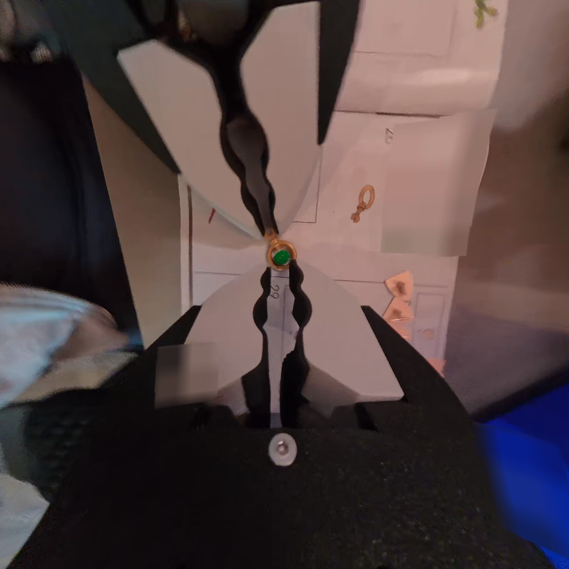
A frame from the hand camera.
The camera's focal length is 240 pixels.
### What's the distance between the surface at (214, 70) and the surface at (406, 36), in m? No need to be exact. Digits only.
0.12

### What's the distance between the surface at (212, 47) and the surface at (353, 344), in m? No need to be exact. Digits only.
0.13

### What's the distance between the surface at (86, 257) and the surface at (567, 31), in m? No need to be exact. Digits only.
0.40

### Depth reading at the surface at (567, 31), in m? No need to be exact. Digits only.
0.13

### Farther one, the surface at (353, 344) or the surface at (490, 413)?
surface at (490, 413)

### I'm trying to tell which is farther from the camera, the surface at (86, 257) or the surface at (214, 70).
surface at (86, 257)

